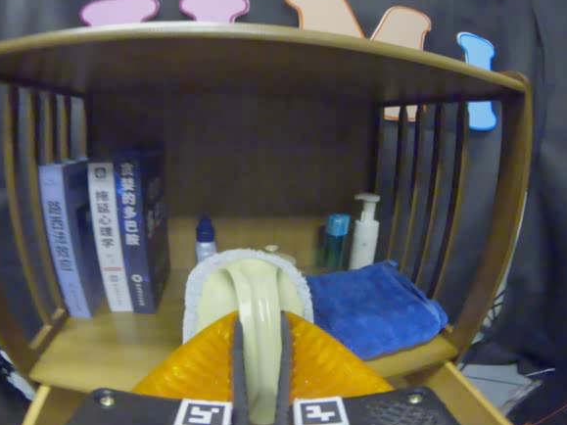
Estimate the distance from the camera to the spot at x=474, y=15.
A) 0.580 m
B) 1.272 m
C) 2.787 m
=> A)
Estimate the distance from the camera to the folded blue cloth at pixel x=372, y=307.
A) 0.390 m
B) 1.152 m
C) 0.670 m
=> A)
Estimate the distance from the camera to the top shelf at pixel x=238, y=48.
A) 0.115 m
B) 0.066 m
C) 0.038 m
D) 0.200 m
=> D)
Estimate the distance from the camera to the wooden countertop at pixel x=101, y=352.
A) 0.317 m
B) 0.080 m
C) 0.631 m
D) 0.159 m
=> A)
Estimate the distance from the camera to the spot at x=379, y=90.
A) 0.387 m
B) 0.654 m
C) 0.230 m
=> A)
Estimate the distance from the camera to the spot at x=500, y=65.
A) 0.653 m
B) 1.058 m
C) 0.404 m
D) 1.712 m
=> A)
